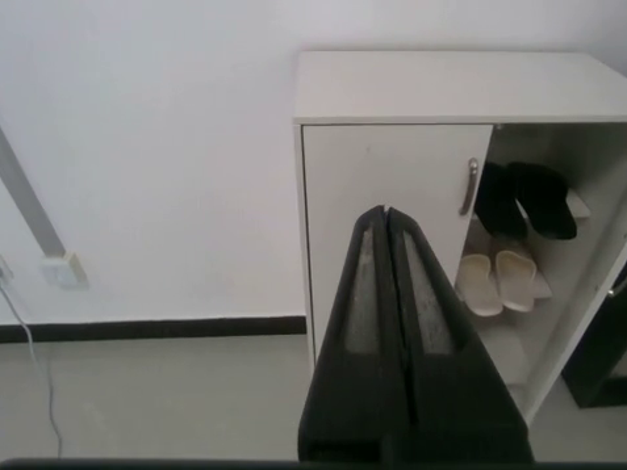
> which of the black slippers at pixel column 536, row 202 and the spot at column 176, row 366 does the camera see from farther away
Tell me briefly.
Looks like the spot at column 176, row 366.
> The spot at column 584, row 154 and the cream slippers at pixel column 518, row 277: which one is nearer to the camera? Tell me briefly.
I'd say the spot at column 584, row 154.
> Depth reading at the spot at column 47, row 361? Report lengths in cm. Tell me briefly.
Roughly 122.2 cm.
> which is nearer, the spot at column 213, row 78 or the spot at column 133, row 210
Tell me briefly.
The spot at column 213, row 78 is the nearer one.
> Would the spot at column 266, row 408 be more than 140 cm from the camera in this shot?
No.
> What's the z-distance of the spot at column 247, row 317 from the camera? Report lengths in cm. Tell me briefly.
Approximately 121.1 cm.
